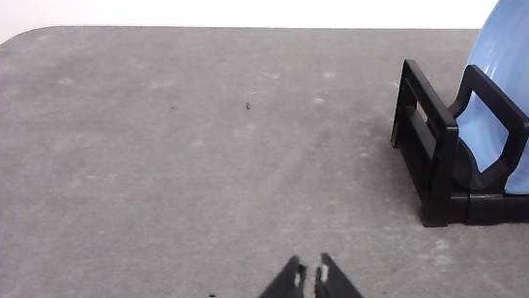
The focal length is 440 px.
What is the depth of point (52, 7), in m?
0.670
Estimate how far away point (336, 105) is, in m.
0.469
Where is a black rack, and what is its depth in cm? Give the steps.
Pixel: (457, 193)
Opposite edges: (499, 89), (499, 223)
Span in the image = 223 - 89 = 134 px
Real span ≈ 9.5 cm
Depth = focal length · real span / span in the image = 440 · 9.5 / 134 = 31.2 cm
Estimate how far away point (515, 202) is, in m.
0.306
